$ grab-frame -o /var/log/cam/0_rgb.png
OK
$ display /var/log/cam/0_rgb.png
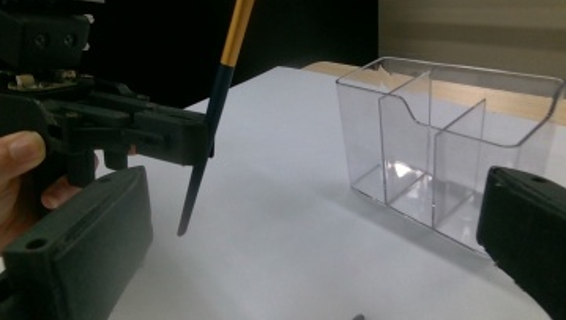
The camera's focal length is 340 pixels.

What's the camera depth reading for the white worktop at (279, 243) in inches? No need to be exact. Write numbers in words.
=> Ten inches
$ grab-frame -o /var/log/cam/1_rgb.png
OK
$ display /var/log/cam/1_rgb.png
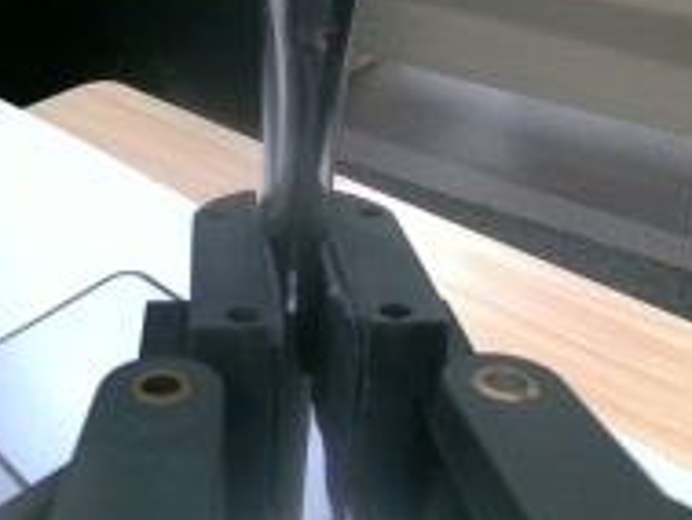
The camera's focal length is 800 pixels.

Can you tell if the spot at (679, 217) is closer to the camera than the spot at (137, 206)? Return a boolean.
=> False
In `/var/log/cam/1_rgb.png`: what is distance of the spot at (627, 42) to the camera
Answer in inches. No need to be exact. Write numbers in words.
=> Fifty-three inches
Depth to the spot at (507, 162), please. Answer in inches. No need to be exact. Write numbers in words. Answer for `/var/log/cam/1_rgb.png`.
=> Seventy inches
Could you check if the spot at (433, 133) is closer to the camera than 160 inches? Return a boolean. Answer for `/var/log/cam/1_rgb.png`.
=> True
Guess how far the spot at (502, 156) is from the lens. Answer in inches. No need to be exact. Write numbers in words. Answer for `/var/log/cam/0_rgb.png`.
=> Seven inches
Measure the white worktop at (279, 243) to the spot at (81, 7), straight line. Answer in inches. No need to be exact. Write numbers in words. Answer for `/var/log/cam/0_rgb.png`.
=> Eight inches
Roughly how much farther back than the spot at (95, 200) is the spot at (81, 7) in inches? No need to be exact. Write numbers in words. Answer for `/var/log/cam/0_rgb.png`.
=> Five inches
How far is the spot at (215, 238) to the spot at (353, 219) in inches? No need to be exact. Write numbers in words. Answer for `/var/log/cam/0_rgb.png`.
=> Five inches
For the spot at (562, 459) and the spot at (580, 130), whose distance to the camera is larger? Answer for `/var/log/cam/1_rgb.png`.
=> The spot at (580, 130)
